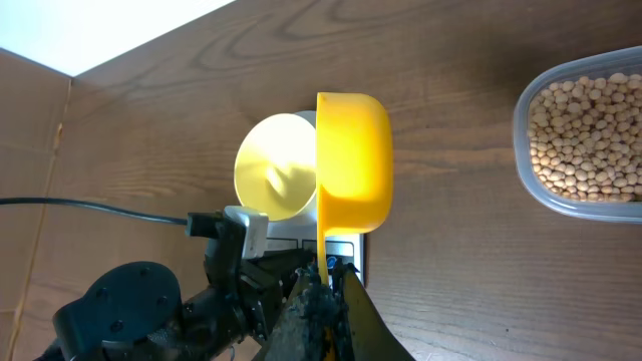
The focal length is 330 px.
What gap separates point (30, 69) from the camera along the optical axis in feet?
2.642

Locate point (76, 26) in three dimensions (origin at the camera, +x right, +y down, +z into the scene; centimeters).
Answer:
(-50.6, -31.9, 67.5)

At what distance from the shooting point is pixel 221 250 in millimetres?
291

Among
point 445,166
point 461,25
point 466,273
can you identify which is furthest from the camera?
point 461,25

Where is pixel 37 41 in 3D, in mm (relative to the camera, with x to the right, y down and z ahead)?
(-641, -314, 737)

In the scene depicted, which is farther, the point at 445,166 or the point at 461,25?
the point at 461,25

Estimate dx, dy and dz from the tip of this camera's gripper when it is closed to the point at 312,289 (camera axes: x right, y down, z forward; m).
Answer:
(-0.001, -0.006, -0.010)

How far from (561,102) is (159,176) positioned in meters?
0.589

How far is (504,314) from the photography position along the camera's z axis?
293mm

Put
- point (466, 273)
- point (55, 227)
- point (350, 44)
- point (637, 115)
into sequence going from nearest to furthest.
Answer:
point (637, 115) < point (466, 273) < point (350, 44) < point (55, 227)

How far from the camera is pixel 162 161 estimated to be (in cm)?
59.8

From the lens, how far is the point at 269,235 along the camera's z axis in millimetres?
414

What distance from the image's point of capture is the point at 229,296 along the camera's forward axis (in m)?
0.293

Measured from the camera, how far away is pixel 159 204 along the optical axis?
1.892 ft

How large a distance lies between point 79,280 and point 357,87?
67.5cm

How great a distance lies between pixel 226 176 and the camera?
1.657 ft

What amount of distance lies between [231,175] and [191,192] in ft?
0.300

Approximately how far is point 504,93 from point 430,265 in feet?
0.624

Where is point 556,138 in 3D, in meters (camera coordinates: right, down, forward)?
(0.178, -0.030, 0.241)

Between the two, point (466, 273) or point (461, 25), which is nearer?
point (466, 273)

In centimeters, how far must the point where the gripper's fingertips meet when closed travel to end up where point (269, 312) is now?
20.9

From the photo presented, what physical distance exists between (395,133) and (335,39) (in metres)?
0.171

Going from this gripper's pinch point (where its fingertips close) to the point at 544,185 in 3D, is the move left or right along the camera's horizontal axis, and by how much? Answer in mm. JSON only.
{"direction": "right", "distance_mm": 167}

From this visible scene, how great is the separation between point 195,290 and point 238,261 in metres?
0.251

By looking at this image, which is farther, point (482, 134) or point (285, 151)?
point (285, 151)

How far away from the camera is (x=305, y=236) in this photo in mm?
388

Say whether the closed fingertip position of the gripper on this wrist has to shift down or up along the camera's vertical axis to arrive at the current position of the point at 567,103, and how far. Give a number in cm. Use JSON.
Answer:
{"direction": "up", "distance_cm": 9.2}
